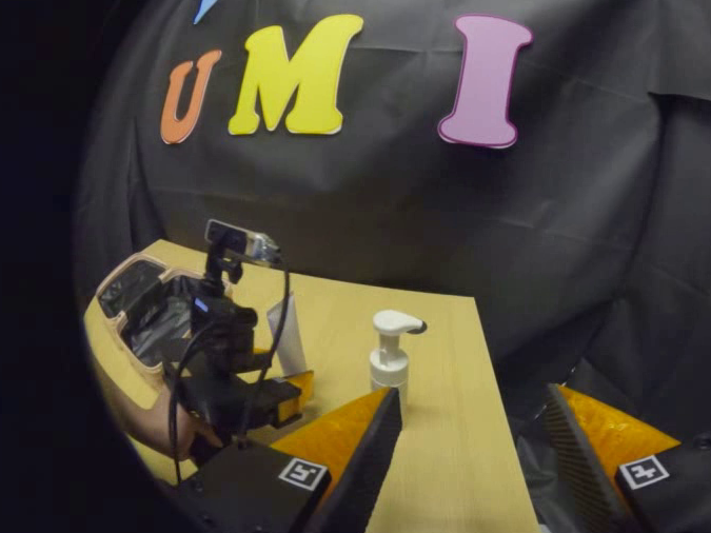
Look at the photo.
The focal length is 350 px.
(1) Which of the spot at 230,324 or the spot at 471,378 is the shorter distance from the camera?
Solution: spot at 230,324
(2) Give me the direct distance from the spot at 230,324 to the spot at 471,378. Answer in mm.
Solution: 401
(3) Is it the spot at 695,353 or the spot at 233,406 that's closer to the camera?
Solution: spot at 233,406
(4) Tell me if the spot at 500,492 is nearer to the camera than 600 mm. True or false?
Solution: True.
(5) Checking: how far is the spot at 312,276 from my camera right now (mm)?
Solution: 845
(6) What is the distance between the camera and the spot at 459,144 (mm)?
Solution: 600
